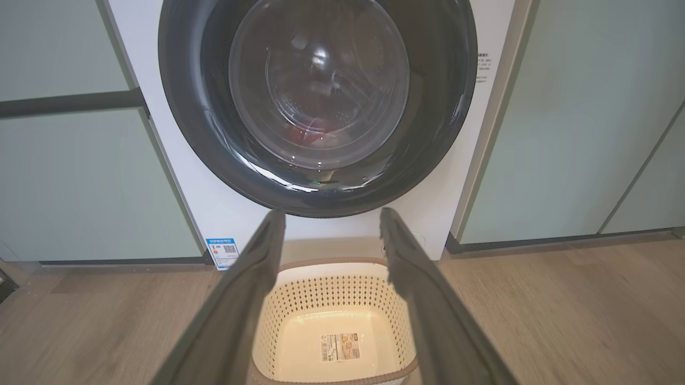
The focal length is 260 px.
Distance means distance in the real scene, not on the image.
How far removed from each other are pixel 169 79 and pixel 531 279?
0.91m

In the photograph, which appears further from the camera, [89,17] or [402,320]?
[402,320]

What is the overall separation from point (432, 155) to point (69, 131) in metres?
0.68

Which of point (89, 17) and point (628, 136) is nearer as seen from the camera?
point (89, 17)

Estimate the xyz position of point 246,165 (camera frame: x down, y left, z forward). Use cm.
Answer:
(-3.5, 17.9, 49.7)

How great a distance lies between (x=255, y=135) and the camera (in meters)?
0.49

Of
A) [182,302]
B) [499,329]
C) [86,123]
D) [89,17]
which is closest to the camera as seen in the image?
[89,17]

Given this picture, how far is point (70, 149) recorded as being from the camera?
490mm

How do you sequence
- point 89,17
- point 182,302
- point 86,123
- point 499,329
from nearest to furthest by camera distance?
point 89,17
point 86,123
point 499,329
point 182,302

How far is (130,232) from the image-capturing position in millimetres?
622

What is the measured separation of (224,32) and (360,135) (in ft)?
0.89

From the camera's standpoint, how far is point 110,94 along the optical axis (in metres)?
0.43

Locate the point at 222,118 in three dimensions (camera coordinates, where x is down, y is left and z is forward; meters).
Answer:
(-0.114, 0.206, 0.452)

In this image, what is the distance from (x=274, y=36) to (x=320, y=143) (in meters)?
0.20

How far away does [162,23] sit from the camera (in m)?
0.35

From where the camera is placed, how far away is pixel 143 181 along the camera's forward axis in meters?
0.54

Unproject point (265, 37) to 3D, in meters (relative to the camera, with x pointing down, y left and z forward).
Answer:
(-0.228, 0.118, 0.403)

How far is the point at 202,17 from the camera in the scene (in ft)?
1.16

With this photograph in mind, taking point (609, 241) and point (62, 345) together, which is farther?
point (609, 241)

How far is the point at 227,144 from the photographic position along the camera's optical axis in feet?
1.55

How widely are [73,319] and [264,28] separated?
87.8 centimetres

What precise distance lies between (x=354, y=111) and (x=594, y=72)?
0.43 meters

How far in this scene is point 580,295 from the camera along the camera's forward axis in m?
0.63
